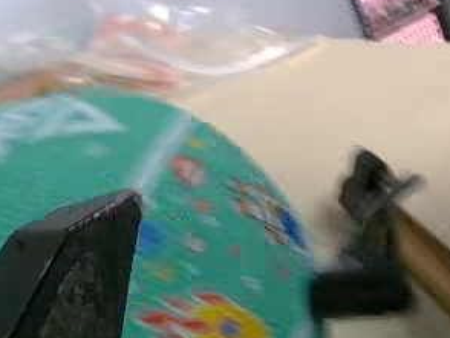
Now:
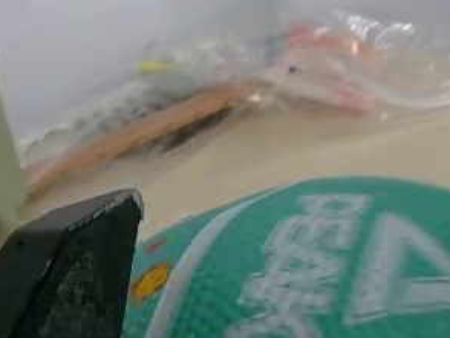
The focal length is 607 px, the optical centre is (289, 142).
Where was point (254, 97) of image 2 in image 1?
[70, 78]
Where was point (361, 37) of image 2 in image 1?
[165, 20]
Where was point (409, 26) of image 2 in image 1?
[208, 9]
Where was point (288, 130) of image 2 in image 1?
hidden
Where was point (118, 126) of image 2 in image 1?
out of view
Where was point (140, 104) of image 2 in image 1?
out of view
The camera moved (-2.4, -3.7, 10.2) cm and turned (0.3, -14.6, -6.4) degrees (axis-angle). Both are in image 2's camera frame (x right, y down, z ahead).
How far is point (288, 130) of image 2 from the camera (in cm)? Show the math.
In image 1: hidden, so can't triangulate
Estimated depth ≈ 57.1 cm
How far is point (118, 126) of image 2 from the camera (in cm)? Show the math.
In image 1: out of view, so can't triangulate
Estimated depth ≈ 57.8 cm
